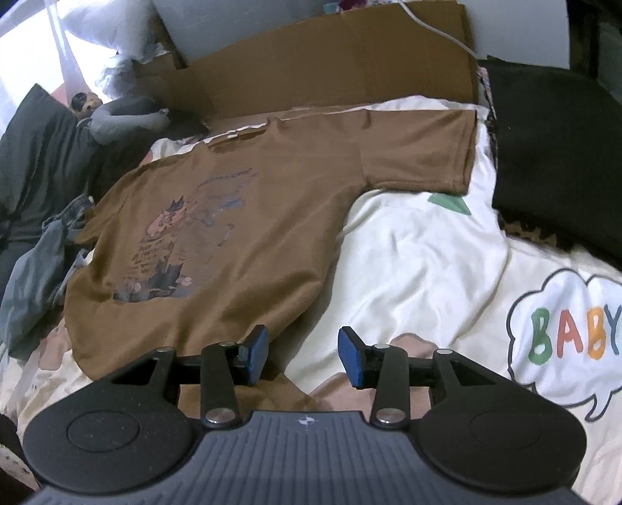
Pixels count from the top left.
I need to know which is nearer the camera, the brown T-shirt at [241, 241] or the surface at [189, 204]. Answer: the brown T-shirt at [241, 241]
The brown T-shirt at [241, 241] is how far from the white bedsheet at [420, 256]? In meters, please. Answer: approx. 0.217m
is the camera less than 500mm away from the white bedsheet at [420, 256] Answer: yes
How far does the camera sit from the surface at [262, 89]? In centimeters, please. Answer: approx. 65.2cm
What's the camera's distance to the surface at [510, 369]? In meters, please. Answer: approx. 0.176m
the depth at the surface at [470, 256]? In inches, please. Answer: approx. 9.8in
